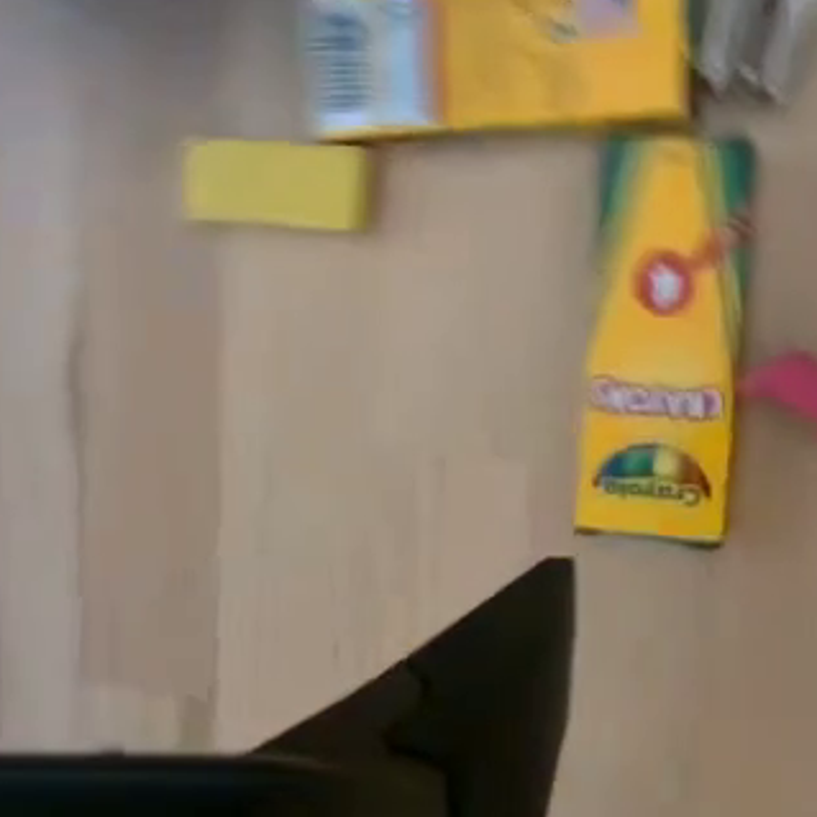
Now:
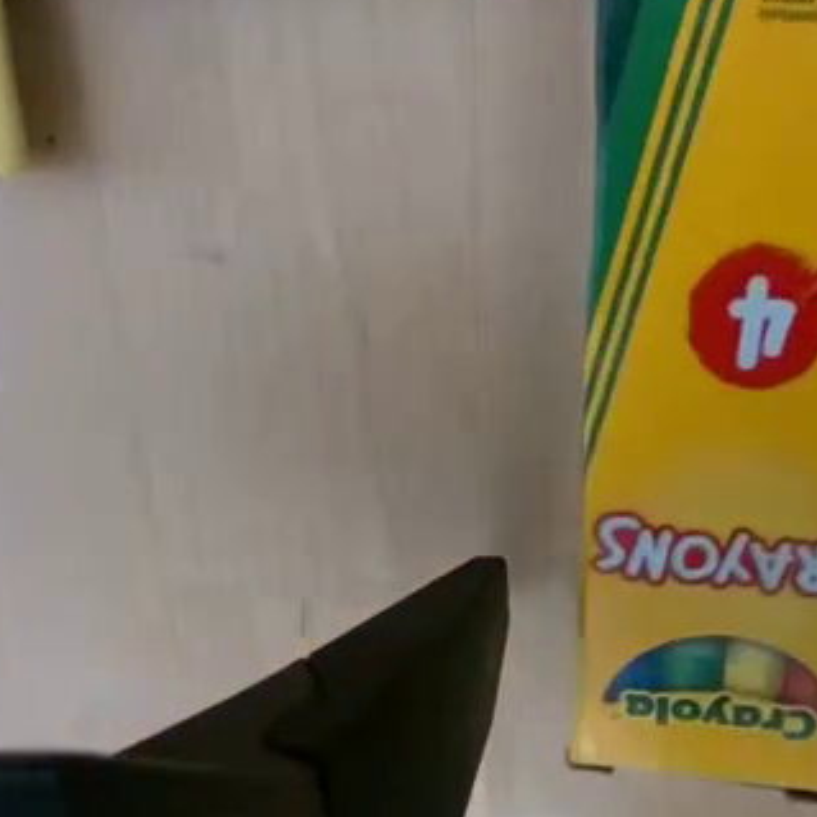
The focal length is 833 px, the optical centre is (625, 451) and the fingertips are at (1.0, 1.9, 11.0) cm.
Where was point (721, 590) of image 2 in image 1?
[650, 417]
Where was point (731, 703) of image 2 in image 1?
[657, 484]
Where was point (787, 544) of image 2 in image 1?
[681, 391]
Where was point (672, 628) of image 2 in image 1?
[627, 439]
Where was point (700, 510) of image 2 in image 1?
[639, 374]
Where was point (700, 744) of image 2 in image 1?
[642, 511]
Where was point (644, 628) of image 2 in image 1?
[613, 440]
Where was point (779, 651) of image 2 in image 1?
[680, 452]
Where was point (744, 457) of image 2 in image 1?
[659, 348]
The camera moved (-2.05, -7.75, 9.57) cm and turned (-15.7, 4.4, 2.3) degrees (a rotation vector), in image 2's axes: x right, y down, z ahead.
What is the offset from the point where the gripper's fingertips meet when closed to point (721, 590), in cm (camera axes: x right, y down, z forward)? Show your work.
In image 1: (650, 417)
Lens distortion: small
Corrected for the turn = (650, 417) rotated by (15.7, -4.4, -2.3) degrees = (579, 180)
Parallax in y = 180 - 590 = -410 px
Pixels from centre = 180 - 451 = -271 px
Depth = (focal length * move down - pixels from centre * move ahead) / parallax = (833 * (-7.75) - (-271) * 9.57) / (-410) = (-6455.75 - (-2593.47)) / (-410) = -3862.28 / (-410) = 9.4 cm
Right of the camera = (x - centre x) * depth / focal length = (721 - 625) * 9.4 / 833 = 1.1 cm
Down from the camera = (y - centre y) * depth / focal length = (590 - 451) * 9.4 / 833 = 1.6 cm
From the fingertips = (right, down, depth) - fingertips = (1.1, 1.6, 9.4) - (1.0, 1.9, 11.0) = (0.1, -0.3, -1.6) cm
Between the fingers? yes
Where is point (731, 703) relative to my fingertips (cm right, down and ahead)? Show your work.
In image 1: (657, 484)
Lens distortion: small
Corrected for the turn = (657, 484) rotated by (15.7, -4.4, -2.3) degrees = (589, 252)
Parallax in y = 252 - 703 = -451 px
Pixels from centre = 252 - 451 = -199 px
Depth = (focal length * move down - pixels from centre * move ahead) / parallax = (833 * (-7.75) - (-199) * 9.57) / (-451) = (-6455.75 - (-1904.43)) / (-451) = -4551.32 / (-451) = 10.1 cm
Right of the camera = (x - centre x) * depth / focal length = (731 - 625) * 10.1 / 833 = 1.3 cm
Down from the camera = (y - centre y) * depth / focal length = (703 - 451) * 10.1 / 833 = 3.1 cm
From the fingertips = (right, down, depth) - fingertips = (1.3, 3.1, 10.1) - (1.0, 1.9, 11.0) = (0.3, 1.2, -0.9) cm
Between the fingers? yes
